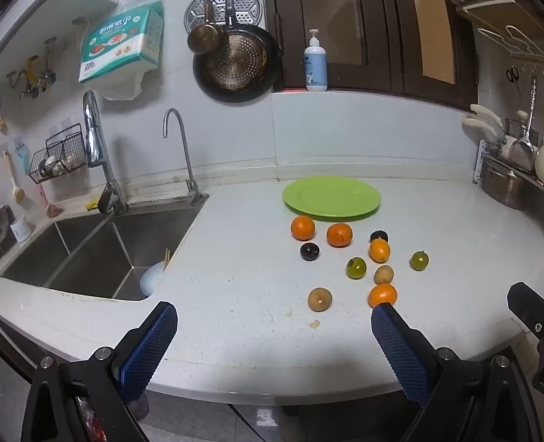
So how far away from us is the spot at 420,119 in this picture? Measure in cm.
55
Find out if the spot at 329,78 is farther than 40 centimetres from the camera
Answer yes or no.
yes
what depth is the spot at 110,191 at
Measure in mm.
518
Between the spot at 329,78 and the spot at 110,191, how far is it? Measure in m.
0.68
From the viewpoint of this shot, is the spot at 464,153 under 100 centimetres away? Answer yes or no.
yes
